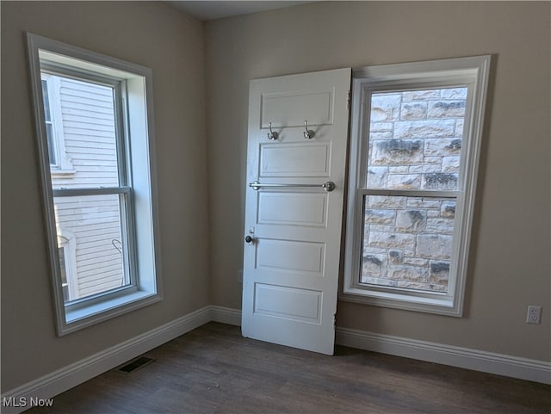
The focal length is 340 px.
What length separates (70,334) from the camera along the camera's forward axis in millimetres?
2125

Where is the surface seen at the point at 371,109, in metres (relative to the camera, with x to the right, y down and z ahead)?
(0.73, -0.74, 2.62)

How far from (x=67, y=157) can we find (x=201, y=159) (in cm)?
111

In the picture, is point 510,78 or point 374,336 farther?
point 374,336

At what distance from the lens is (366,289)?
8.96 ft

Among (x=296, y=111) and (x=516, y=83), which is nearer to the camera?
(x=516, y=83)

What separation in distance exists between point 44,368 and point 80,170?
122cm

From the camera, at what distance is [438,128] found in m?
2.45

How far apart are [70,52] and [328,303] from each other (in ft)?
7.81

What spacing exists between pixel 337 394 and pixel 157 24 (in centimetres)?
287

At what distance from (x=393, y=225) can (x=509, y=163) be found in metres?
0.84

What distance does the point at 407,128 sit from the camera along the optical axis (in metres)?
2.54

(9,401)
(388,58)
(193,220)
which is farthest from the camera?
(193,220)

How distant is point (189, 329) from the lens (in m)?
3.04

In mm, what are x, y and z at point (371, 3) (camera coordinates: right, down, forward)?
(678, -1434, 2418)

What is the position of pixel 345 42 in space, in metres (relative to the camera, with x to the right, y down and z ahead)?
(0.52, -1.22, 2.53)

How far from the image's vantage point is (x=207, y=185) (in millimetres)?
3174

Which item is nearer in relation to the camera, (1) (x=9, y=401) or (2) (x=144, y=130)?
(1) (x=9, y=401)

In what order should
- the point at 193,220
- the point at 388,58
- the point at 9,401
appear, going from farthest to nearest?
the point at 193,220
the point at 388,58
the point at 9,401

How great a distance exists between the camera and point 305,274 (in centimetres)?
268

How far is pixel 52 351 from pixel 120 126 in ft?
5.15

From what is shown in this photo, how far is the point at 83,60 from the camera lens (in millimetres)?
2113

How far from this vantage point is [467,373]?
2.37m
